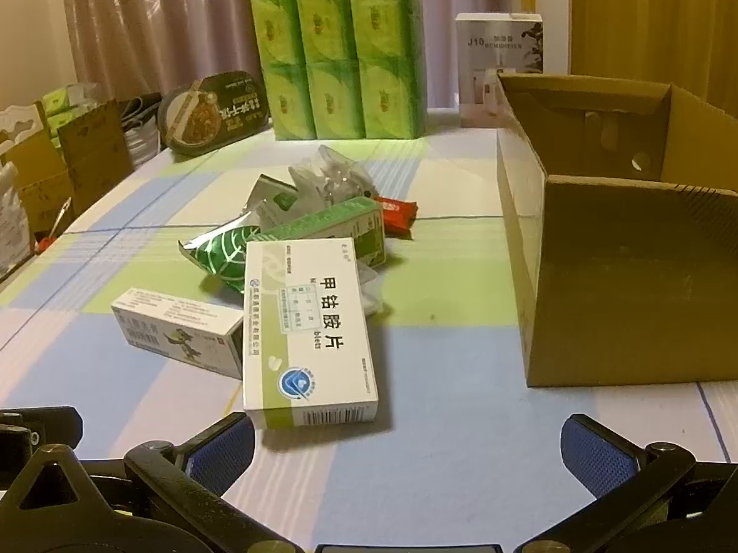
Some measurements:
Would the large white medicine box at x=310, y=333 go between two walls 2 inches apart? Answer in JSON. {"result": false}
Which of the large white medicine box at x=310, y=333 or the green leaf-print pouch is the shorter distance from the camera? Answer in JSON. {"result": "large white medicine box"}
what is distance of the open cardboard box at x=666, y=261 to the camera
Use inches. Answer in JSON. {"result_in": 8.1}
